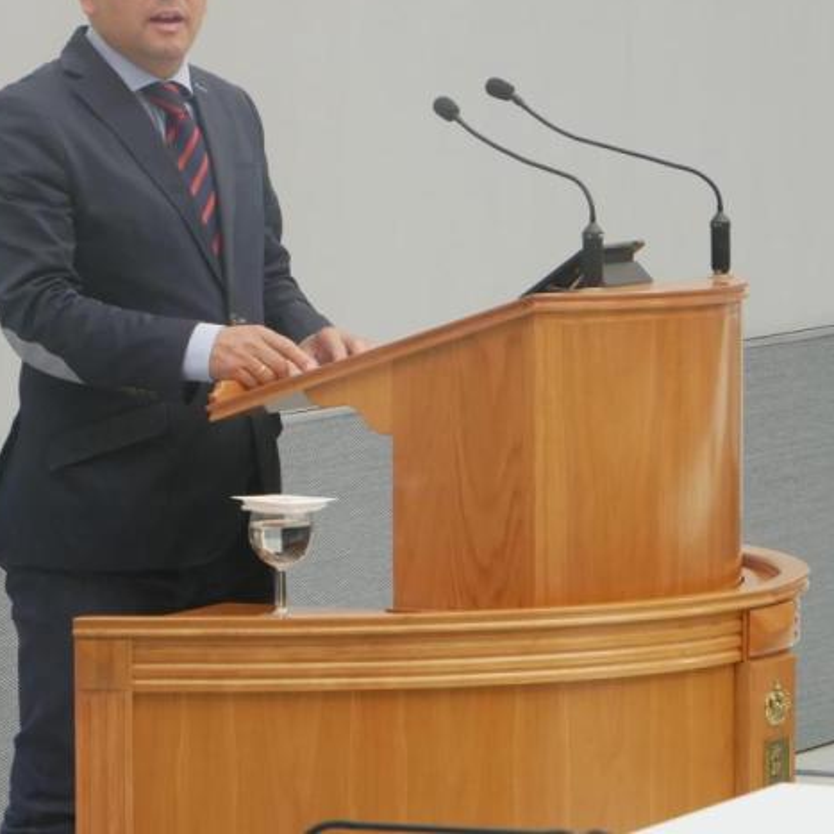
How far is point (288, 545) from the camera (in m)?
5.480
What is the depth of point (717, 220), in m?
6.324
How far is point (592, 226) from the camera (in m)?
5.465
